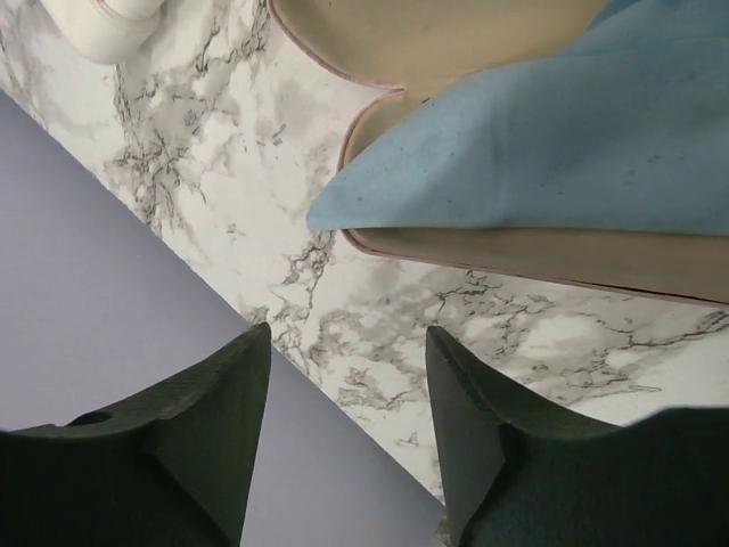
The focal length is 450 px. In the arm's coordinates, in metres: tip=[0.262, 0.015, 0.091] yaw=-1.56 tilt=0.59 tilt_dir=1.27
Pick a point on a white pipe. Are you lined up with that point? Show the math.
White pipe: at (105, 29)
Where the gripper would land: (447, 225)
Error right in the image: about -0.158 m
Error up in the image: about 0.069 m
Image right, in the arm's axes = (cos(yaw), sin(yaw)) = (cos(-1.56), sin(-1.56)) = (0.011, -1.000)
Image up, in the arm's axes = (-sin(yaw), cos(yaw)) = (1.000, 0.011)
Move = error right * image right + error up * image up = -0.158 * (0.011, -1.000) + 0.069 * (1.000, 0.011) = (0.067, 0.159) m
Goal = tip + move = (0.262, 0.015) + (0.067, 0.159) = (0.329, 0.174) m
Distance to move = sqrt(0.067^2 + 0.159^2) = 0.173 m
Lined up (within 0.02 m)? 0.173 >= 0.02, so no
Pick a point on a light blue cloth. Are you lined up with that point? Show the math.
Light blue cloth: at (604, 133)
Where the gripper would land: (447, 225)
Error right in the image: about 0.051 m
Error up in the image: about 0.059 m
Image right, in the arm's axes = (cos(yaw), sin(yaw)) = (cos(-1.56), sin(-1.56)) = (0.011, -1.000)
Image up, in the arm's axes = (-sin(yaw), cos(yaw)) = (1.000, 0.011)
Move = error right * image right + error up * image up = 0.051 * (0.011, -1.000) + 0.059 * (1.000, 0.011) = (0.060, -0.050) m
Goal = tip + move = (0.262, 0.015) + (0.060, -0.050) = (0.322, -0.035) m
Distance to move = sqrt(0.060^2 + (-0.050)^2) = 0.078 m
Lined up (within 0.02 m)? 0.078 >= 0.02, so no
